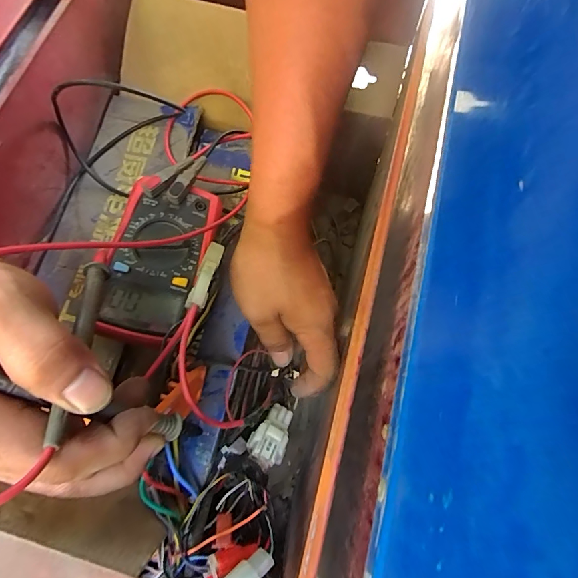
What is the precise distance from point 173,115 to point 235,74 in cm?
6.7

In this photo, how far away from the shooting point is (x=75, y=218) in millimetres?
337

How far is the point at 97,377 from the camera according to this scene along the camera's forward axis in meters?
0.165

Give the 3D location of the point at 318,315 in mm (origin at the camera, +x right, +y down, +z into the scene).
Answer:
(21, 19, 274)

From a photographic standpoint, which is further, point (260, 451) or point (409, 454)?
point (260, 451)

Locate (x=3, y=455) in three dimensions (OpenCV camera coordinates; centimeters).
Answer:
(-11.1, 6.5, 14.8)

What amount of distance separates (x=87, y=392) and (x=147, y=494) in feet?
0.438

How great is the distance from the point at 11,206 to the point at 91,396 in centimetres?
20.8

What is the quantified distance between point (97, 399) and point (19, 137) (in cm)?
23.1

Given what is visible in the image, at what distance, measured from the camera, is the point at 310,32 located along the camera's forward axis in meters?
0.215

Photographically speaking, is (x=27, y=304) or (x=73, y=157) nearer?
(x=27, y=304)

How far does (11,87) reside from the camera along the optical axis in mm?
264

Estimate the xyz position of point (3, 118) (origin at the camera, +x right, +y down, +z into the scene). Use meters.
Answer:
(-0.200, -0.119, 0.266)

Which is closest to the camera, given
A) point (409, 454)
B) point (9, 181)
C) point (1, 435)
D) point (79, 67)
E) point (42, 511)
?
point (409, 454)

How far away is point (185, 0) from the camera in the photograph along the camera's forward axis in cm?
32.7

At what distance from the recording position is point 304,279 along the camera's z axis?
27.2cm

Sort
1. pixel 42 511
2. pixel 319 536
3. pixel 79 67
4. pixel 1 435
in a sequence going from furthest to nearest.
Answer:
pixel 79 67 → pixel 42 511 → pixel 319 536 → pixel 1 435

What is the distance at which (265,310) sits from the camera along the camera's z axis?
0.893 ft

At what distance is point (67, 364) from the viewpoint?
15.4cm

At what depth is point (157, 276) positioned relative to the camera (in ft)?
0.925

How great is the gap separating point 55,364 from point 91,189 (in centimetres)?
24.3

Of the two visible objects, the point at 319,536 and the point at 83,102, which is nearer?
the point at 319,536

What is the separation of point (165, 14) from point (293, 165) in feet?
0.700
